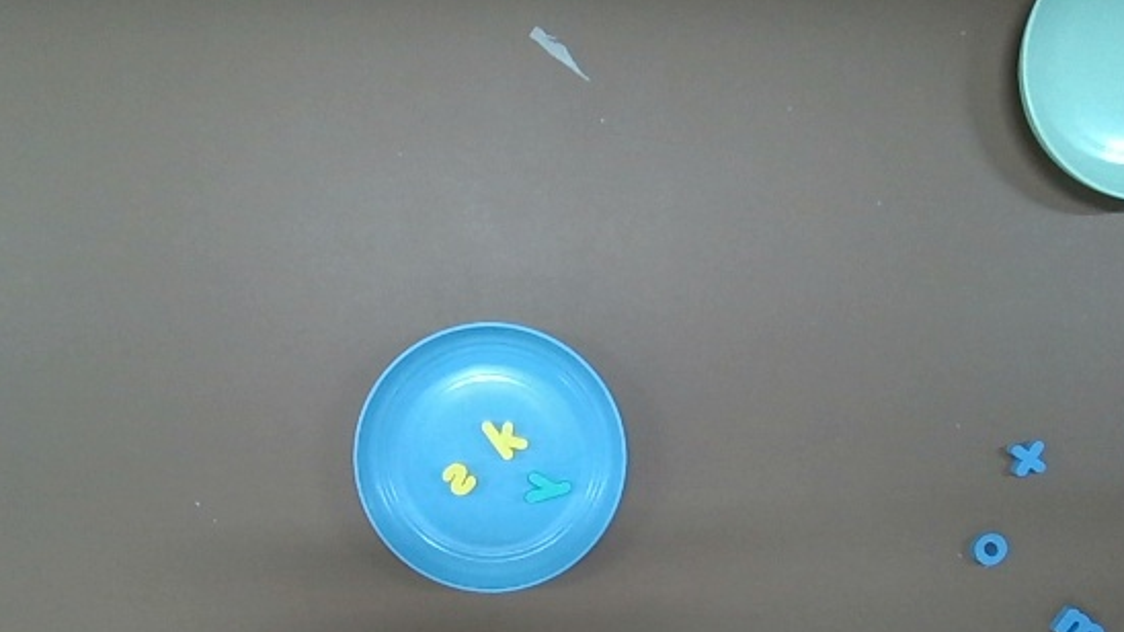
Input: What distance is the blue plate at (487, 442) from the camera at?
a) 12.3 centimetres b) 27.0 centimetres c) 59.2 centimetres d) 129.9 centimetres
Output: c)
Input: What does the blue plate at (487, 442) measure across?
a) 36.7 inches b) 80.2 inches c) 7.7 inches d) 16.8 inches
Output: c)
